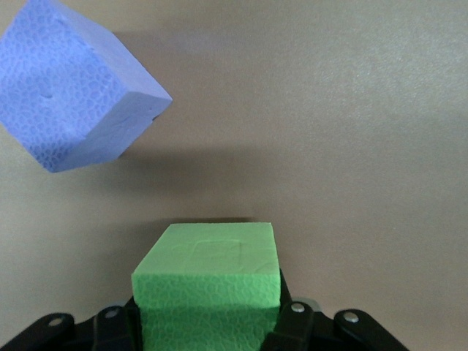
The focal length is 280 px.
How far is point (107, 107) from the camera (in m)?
0.12
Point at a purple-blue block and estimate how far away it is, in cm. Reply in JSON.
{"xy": [78, 99], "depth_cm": 12.6}
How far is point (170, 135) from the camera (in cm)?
18.6
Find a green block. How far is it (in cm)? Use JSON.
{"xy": [207, 284], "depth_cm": 11.0}
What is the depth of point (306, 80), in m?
0.17
